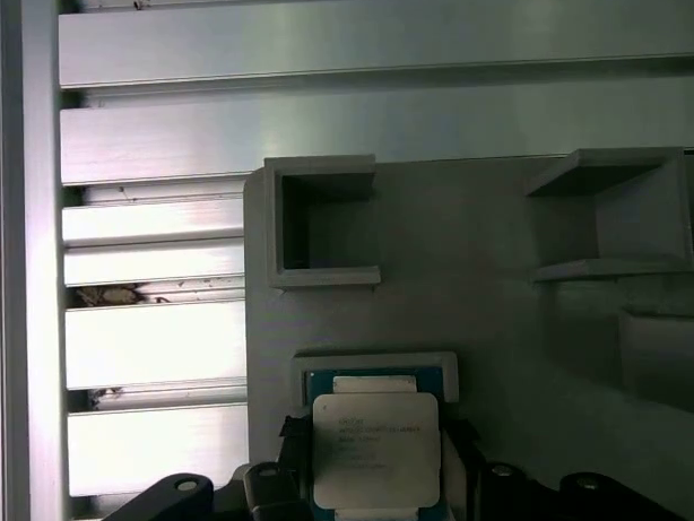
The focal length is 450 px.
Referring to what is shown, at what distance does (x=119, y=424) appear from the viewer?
17.0cm

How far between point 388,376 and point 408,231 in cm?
5.5

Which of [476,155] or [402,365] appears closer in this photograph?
[402,365]

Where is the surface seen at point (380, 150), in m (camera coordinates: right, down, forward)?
(0.013, -0.044, 0.178)

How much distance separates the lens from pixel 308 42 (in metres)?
0.182

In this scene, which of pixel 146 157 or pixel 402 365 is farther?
pixel 146 157

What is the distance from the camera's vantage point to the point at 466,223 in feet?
0.558

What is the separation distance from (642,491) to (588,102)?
15.3 cm

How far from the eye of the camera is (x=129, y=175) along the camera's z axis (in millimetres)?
177

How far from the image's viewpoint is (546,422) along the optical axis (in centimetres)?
16.5

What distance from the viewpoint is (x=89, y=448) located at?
0.169 m

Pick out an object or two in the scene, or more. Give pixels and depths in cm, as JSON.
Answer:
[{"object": "shallow square pocket", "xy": [372, 366], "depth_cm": 15.5}, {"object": "cpu", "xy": [374, 451], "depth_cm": 14.4}]

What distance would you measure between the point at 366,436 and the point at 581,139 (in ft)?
0.467

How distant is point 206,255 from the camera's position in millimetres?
175

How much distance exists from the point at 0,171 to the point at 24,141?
0.015m

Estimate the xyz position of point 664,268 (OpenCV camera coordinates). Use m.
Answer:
(0.094, 0.002, 0.131)

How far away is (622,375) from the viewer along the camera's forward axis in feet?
0.547
